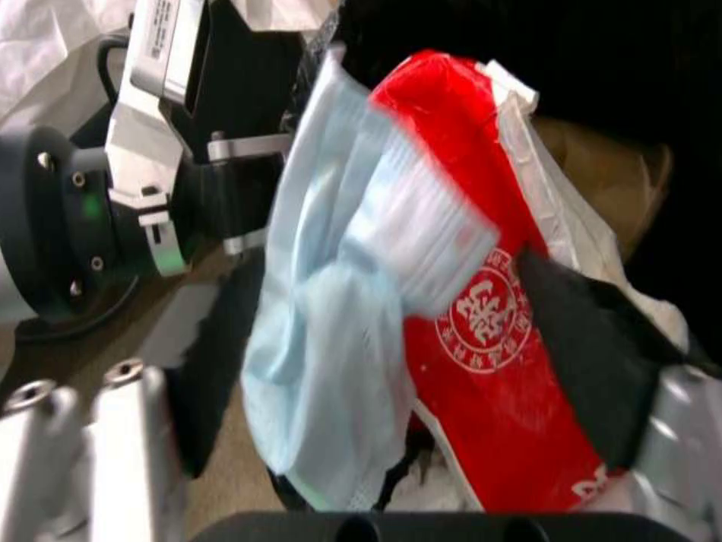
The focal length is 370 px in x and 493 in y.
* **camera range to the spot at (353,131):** 130 mm
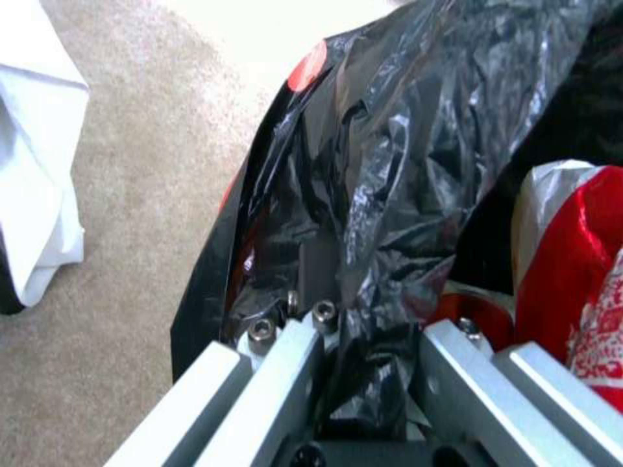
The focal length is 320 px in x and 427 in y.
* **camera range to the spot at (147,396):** 363 mm
